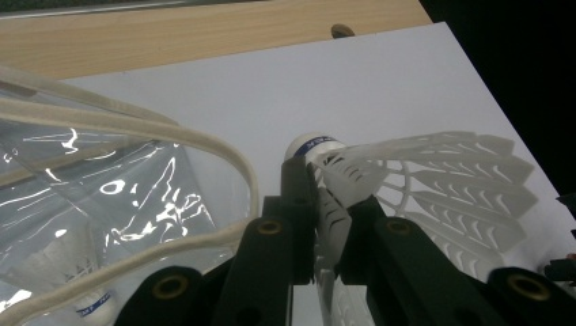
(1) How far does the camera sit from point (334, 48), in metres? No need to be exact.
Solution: 0.46 metres.
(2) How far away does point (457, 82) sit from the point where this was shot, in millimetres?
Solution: 542 millimetres.
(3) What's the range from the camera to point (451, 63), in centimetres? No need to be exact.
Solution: 56 centimetres.
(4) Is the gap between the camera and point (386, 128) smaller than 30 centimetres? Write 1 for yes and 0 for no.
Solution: 0
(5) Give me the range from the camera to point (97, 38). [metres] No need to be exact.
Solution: 0.35 metres.
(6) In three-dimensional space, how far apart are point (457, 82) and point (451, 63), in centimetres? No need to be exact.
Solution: 4 centimetres.
